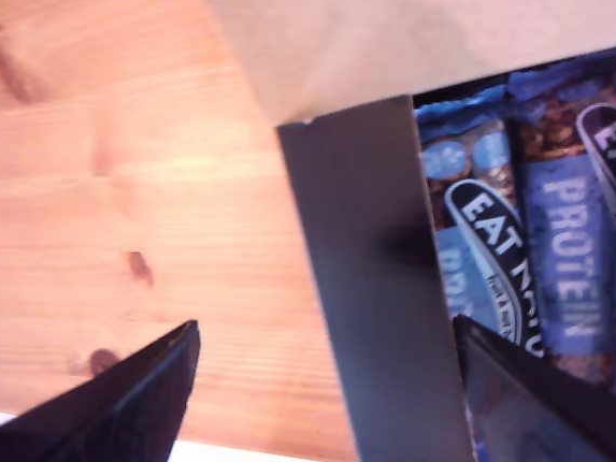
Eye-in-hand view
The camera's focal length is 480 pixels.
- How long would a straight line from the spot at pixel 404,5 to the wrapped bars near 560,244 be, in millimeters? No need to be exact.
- 92 millimeters
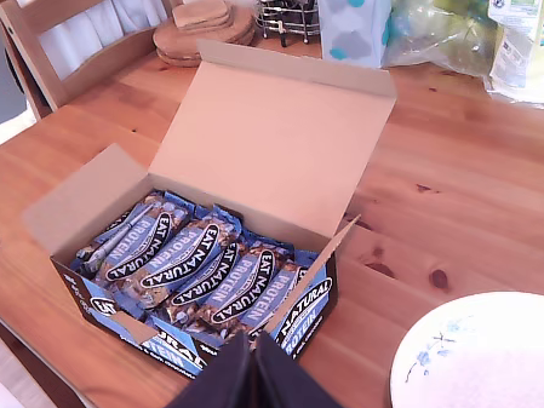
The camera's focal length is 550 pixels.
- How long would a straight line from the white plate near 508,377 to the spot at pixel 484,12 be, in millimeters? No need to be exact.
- 500 millimeters
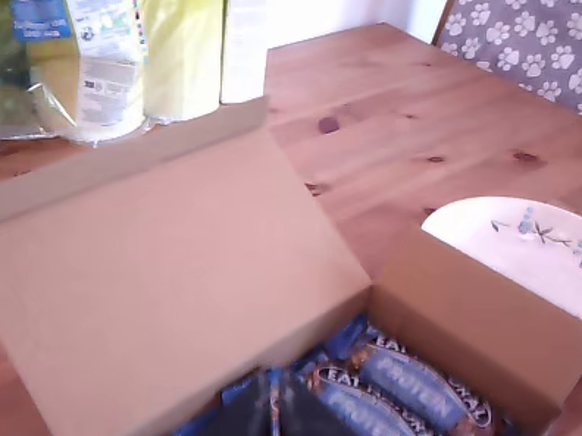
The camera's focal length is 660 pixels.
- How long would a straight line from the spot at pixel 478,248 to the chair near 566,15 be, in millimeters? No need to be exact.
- 485 millimeters
